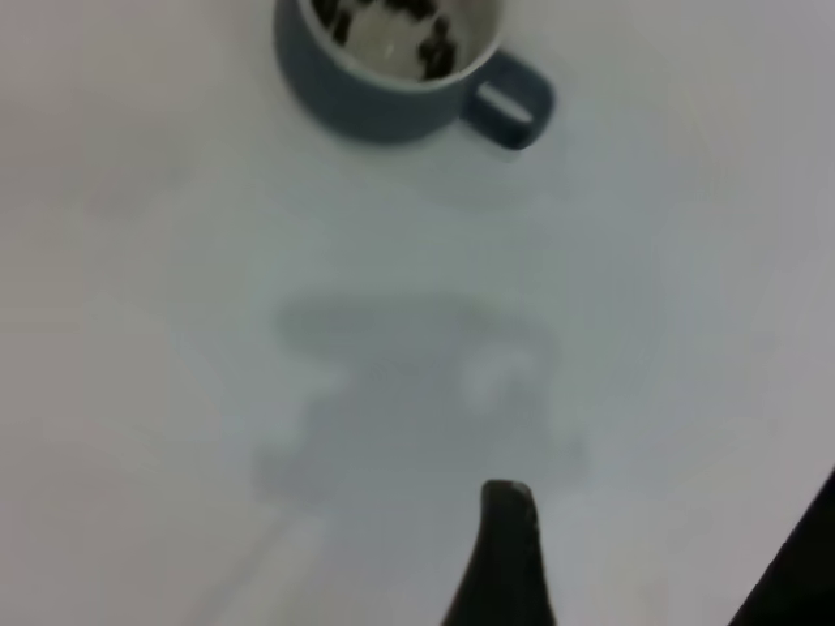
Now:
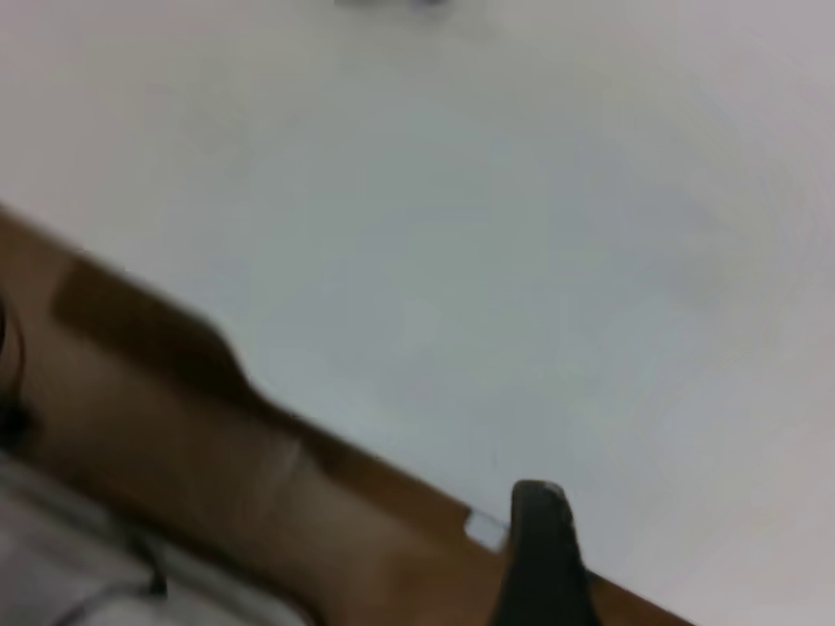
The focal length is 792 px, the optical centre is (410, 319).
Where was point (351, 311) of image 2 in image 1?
out of view
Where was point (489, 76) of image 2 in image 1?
[221, 57]
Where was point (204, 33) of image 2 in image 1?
out of view
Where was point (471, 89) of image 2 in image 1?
[188, 71]
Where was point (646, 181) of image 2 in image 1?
[413, 263]
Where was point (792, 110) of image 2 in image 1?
[629, 199]
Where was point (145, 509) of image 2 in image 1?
out of view
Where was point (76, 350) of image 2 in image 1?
out of view
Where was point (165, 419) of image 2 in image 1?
out of view
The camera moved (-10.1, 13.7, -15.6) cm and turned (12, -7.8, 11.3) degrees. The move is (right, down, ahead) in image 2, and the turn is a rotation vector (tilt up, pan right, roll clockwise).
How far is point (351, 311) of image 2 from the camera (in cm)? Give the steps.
In image 1: out of view, so can't triangulate
Depth by eye ≈ 50.2 cm
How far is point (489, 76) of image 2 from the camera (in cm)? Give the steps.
In image 1: (221, 57)
Lens distortion: small
Without the rotation = (221, 57) rotated by (-12, 7.8, -11.3) degrees = (308, 263)
Parallax in y = 263 - 76 = 187 px
Pixels from centre = 263 - 319 = -56 px
Depth = (focal length × move down - pixels from centre × move ahead) / parallax = (792 × 13.7 - (-56) × (-15.6)) / 187 = (10850.4 - 873.6) / 187 = 9976.8 / 187 = 53.4 cm
